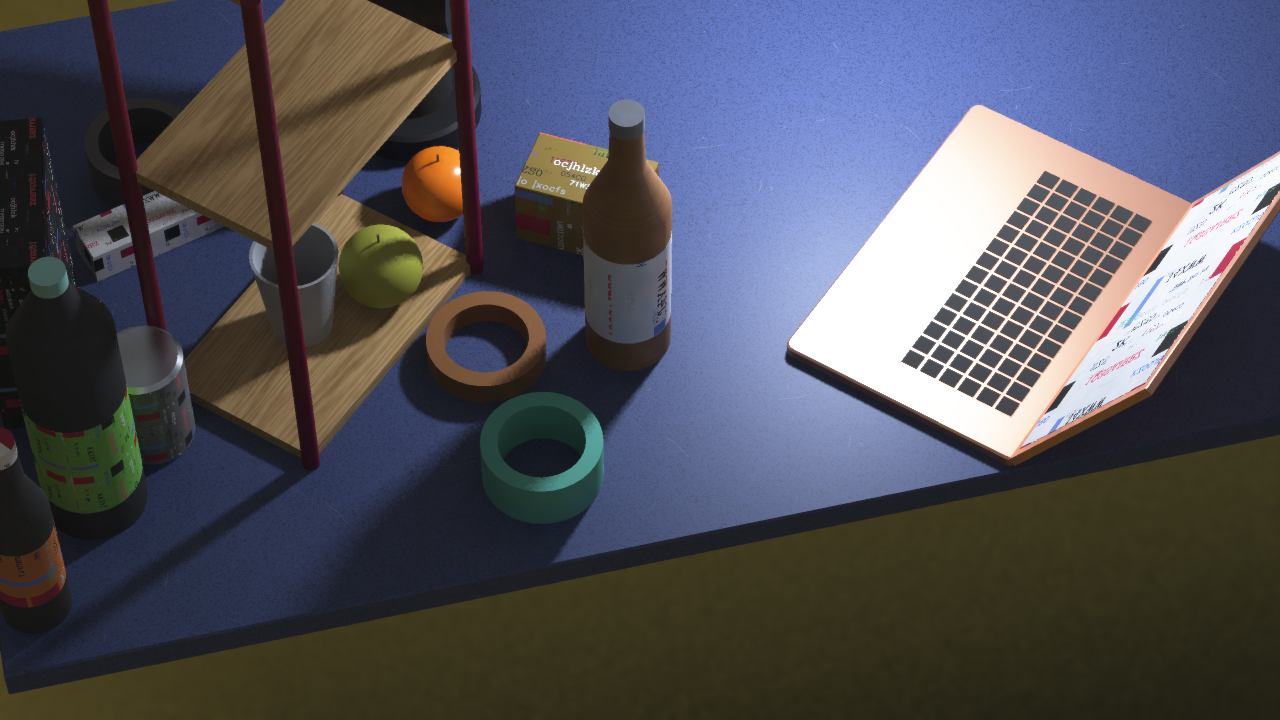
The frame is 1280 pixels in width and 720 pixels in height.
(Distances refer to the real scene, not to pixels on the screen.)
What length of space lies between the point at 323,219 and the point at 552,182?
0.720ft

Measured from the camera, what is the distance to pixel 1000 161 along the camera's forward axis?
125.70 inches

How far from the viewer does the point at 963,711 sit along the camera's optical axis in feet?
11.659

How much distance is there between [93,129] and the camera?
3170mm

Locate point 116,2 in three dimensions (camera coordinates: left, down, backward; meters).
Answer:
(0.630, -0.430, -4.160)

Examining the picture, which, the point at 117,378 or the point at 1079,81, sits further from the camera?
the point at 1079,81

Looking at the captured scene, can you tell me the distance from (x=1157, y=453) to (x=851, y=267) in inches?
12.71

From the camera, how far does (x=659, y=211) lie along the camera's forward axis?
2.915 metres

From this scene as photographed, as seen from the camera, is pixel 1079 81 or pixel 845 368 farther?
pixel 1079 81

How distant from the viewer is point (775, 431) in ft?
9.908

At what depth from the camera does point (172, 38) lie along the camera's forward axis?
3.304 m

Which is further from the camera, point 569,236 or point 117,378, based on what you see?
point 569,236

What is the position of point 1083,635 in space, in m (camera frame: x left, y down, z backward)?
(-0.463, 0.288, -3.610)

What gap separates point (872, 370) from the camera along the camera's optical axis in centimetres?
304.6

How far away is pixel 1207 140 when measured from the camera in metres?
3.224

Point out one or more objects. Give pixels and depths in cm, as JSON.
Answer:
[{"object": "bottle", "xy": [76, 405], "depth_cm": 280.1}]

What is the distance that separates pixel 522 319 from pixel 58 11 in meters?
1.296

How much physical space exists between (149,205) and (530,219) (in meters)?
0.346
